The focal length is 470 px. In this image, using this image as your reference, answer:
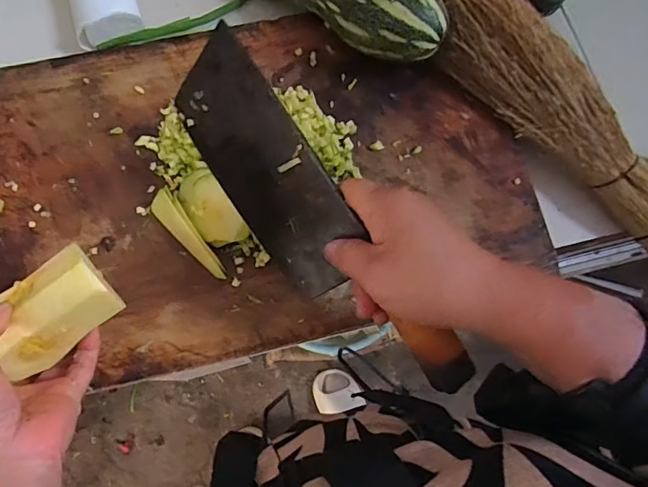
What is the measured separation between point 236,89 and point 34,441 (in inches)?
9.75

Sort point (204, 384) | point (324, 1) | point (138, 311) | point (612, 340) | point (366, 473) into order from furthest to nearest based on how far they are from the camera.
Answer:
point (204, 384) → point (324, 1) → point (138, 311) → point (366, 473) → point (612, 340)

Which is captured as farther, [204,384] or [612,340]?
[204,384]

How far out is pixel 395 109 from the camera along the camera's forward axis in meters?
0.45

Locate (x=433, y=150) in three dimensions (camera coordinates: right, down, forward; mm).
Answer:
(99, -85, 439)

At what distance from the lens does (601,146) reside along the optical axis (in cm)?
41.6

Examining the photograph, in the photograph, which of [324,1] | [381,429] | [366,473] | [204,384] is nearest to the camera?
[366,473]

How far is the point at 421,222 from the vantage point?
0.878 feet

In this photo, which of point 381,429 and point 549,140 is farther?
point 549,140

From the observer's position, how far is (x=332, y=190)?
303 millimetres

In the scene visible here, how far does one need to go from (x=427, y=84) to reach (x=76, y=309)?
35.5 centimetres

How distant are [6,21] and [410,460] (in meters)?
0.56

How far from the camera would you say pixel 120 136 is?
0.42 m

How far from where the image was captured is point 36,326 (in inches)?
11.32

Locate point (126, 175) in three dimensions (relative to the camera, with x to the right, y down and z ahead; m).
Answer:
(-0.176, -0.060, 0.408)

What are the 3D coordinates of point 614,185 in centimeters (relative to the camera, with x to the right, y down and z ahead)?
(25.1, -5.0, 42.8)

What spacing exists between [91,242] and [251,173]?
16.0cm

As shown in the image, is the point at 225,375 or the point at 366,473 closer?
the point at 366,473

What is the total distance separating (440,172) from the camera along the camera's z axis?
43.6 centimetres

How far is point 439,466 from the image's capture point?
0.843 ft

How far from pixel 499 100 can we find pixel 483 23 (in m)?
0.07

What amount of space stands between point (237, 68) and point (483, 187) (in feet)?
0.80

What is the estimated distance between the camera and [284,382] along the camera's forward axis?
1178 mm
